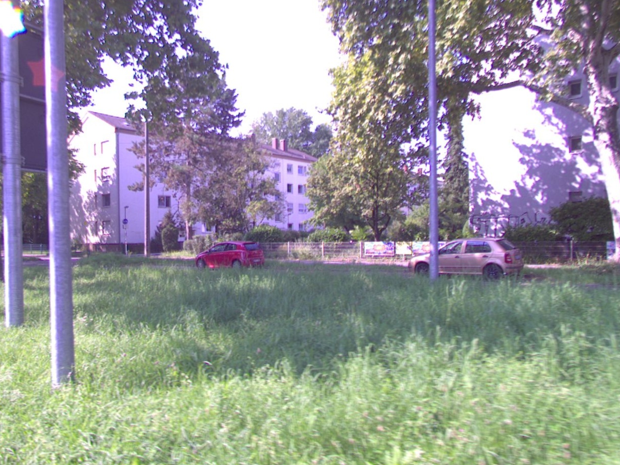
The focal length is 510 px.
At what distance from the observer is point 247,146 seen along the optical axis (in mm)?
37051

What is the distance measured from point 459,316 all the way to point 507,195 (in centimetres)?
2501

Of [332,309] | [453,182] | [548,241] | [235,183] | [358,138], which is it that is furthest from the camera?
[453,182]

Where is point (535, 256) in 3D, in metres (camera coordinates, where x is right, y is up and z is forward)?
(9.86, -1.02, 23.49)

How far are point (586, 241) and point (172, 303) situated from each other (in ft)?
65.7

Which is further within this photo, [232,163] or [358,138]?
[232,163]

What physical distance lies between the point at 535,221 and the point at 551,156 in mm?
3338

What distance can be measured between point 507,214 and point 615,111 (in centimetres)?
1171

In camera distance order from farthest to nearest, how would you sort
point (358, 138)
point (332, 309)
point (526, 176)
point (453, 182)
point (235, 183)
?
point (453, 182)
point (235, 183)
point (526, 176)
point (358, 138)
point (332, 309)

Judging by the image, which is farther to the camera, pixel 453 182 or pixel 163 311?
pixel 453 182

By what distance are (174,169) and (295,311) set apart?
103ft

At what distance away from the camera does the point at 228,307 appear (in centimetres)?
654

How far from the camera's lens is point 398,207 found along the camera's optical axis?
95.5 feet

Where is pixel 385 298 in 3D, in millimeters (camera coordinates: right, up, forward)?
(1171, -1010, 8115)

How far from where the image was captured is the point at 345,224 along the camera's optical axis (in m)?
46.8

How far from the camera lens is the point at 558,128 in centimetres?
2778

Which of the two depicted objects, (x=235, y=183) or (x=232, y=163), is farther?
(x=235, y=183)

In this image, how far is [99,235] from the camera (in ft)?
172

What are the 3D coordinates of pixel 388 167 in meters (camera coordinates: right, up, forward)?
(4.22, 3.48, 28.49)

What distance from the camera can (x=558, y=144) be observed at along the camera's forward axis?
27.8 m

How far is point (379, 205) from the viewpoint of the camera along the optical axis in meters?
26.5

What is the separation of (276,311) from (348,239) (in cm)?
2456

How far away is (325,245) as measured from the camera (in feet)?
98.5
